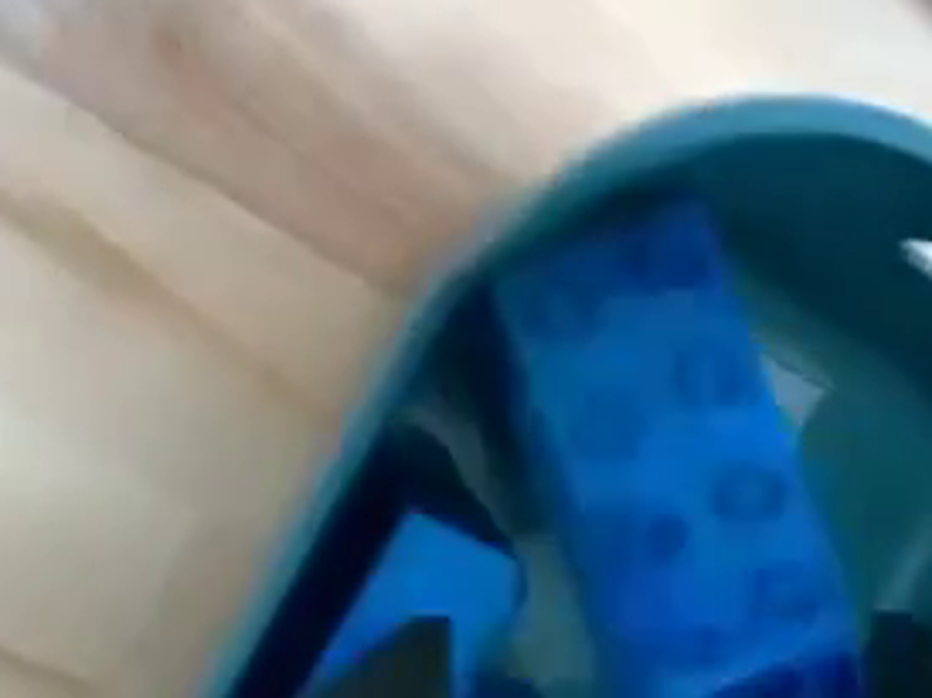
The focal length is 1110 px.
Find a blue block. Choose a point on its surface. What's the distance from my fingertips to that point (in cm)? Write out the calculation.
Where the fingertips would meet: at (650, 669), depth ≈ 10.9 cm
Blue block: at (654, 440), depth ≈ 13.3 cm
Ahead = object depth - fingertip depth = 13.3 - 10.9 = 2.4 cm
Right of the fingertips ≈ 0.3 cm
Down from the fingertips ≈ -2.3 cm
Distance = √(ahead² + right² + down²) = √(2.4² + 0.3² + (-2.3)²) = 3.3 cm
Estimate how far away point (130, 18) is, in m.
0.149
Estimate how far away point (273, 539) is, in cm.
17.9
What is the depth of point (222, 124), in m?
0.157
